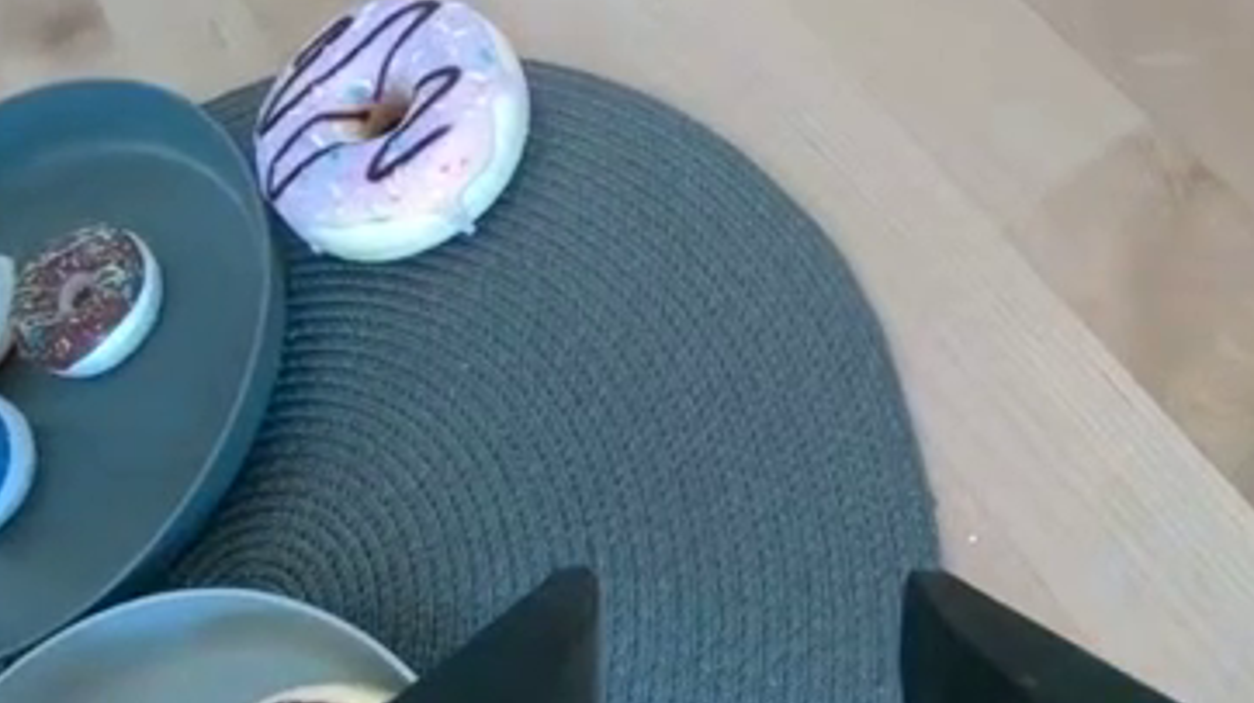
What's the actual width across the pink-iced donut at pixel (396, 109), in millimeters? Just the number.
81
